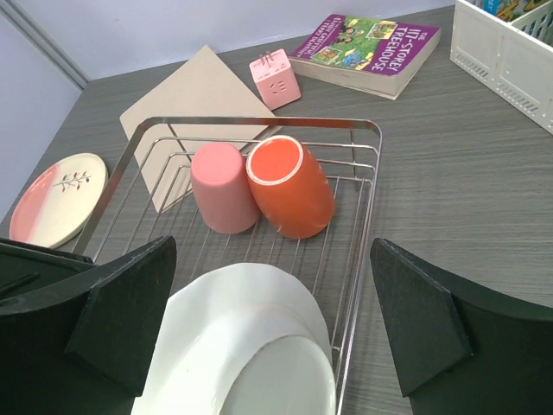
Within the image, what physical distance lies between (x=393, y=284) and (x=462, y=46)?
0.449 metres

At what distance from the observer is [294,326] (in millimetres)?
235

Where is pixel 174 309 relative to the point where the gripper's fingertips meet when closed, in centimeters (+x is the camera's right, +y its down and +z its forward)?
(-6.1, 4.5, 5.9)

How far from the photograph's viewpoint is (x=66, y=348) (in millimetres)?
73

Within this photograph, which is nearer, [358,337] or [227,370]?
[227,370]

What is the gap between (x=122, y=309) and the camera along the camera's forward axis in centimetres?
9.9

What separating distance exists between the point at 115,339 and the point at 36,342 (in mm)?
33

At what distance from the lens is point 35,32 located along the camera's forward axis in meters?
0.731

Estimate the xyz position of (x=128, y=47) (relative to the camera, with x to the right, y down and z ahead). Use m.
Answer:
(-0.331, -0.352, 0.742)

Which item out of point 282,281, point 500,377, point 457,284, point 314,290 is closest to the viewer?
point 500,377

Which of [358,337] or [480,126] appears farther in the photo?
[480,126]

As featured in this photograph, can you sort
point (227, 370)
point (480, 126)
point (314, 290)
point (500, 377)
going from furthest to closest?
point (480, 126), point (314, 290), point (227, 370), point (500, 377)

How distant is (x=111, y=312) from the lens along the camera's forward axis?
9.2 cm

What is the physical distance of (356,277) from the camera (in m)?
0.360

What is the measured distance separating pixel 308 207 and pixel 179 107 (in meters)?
0.401

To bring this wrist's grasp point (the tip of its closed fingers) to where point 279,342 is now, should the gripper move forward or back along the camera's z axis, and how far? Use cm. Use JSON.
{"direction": "forward", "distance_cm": 6.7}

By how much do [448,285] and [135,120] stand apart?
689 millimetres

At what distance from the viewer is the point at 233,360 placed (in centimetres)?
19.6

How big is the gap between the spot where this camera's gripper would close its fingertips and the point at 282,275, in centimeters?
12.8

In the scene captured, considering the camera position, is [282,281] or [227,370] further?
[282,281]

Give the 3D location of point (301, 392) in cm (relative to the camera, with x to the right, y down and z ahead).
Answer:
(1.7, 12.8, 23.2)

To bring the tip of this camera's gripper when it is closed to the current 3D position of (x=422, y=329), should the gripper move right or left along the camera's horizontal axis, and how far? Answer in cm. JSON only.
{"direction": "right", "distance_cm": 4.5}

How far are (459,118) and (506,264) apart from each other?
19.7 cm

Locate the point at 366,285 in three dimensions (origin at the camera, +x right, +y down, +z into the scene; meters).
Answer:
(0.095, 0.084, 0.362)

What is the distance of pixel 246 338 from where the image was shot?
208 mm

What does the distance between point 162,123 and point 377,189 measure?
285 millimetres

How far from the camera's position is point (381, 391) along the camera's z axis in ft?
1.014
